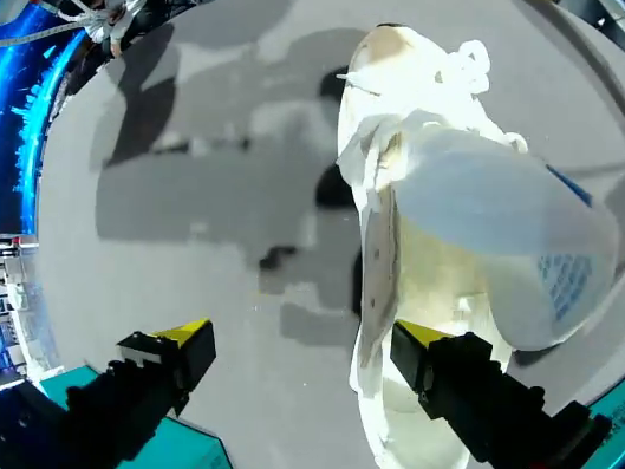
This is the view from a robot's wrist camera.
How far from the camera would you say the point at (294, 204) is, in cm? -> ~19.3 centimeters
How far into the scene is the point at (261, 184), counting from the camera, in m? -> ~0.199 meters
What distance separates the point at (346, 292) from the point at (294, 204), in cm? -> ~7.8 centimeters
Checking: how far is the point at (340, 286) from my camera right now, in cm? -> ~18.6 centimeters
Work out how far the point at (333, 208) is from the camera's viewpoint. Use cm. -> ~18.6 centimeters
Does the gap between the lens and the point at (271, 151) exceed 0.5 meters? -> no
